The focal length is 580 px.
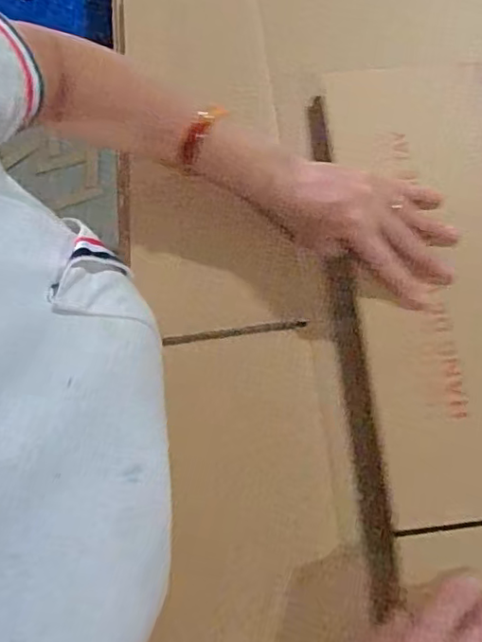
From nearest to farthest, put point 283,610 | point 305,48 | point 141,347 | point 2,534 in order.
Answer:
point 2,534
point 141,347
point 283,610
point 305,48

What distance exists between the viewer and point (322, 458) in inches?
17.83

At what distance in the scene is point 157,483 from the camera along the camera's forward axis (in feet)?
1.120

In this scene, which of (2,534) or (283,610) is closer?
(2,534)

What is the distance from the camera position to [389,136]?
47.3 cm

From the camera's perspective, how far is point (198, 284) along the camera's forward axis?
483 mm

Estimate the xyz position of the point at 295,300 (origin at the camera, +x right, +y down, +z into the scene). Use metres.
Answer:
(0.045, -0.018, 0.473)

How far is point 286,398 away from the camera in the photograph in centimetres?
46.8

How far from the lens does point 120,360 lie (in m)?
0.324

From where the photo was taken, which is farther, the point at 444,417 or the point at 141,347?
the point at 444,417

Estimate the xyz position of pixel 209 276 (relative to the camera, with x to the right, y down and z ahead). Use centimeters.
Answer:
(-2.5, -3.9, 48.4)

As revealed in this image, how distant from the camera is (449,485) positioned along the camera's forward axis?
40.3cm

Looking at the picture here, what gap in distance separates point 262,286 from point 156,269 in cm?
8.8

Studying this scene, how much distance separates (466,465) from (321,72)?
1.185 feet

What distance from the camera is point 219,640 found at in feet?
1.445

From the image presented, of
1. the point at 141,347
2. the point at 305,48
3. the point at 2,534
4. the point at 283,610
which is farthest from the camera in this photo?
the point at 305,48

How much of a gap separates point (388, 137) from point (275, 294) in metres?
0.167

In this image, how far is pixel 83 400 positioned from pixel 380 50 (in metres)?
0.425

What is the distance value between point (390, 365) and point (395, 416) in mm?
34

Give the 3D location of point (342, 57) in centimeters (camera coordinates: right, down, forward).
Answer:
(9.8, -25.5, 52.0)

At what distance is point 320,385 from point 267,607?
5.91 inches

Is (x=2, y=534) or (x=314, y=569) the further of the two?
(x=314, y=569)

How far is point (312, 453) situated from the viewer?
0.457 metres
